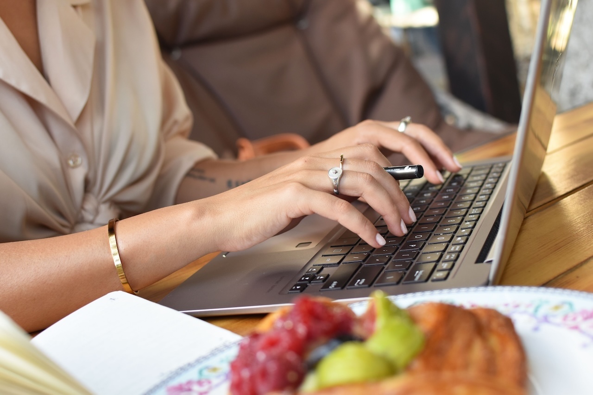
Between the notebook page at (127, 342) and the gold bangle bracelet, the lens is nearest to the notebook page.
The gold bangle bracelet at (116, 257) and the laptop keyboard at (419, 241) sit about twenty-five centimetres from each other.
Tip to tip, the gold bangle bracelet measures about six centimetres.
